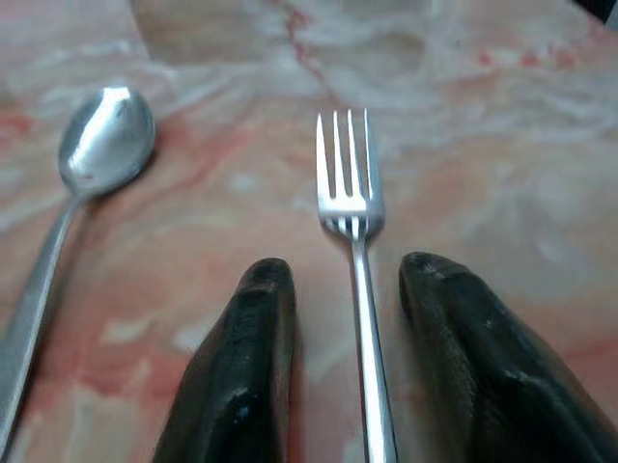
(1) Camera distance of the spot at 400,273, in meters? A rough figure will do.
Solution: 0.11 meters, roughly.
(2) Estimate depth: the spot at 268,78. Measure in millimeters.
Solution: The spot at 268,78 sits about 207 millimeters away.
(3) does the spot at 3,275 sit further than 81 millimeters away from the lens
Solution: Yes
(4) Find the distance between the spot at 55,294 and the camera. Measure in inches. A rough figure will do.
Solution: I'd say 5 inches.
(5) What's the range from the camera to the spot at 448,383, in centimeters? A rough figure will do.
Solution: Around 8 centimeters.
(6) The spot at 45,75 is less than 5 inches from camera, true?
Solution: No
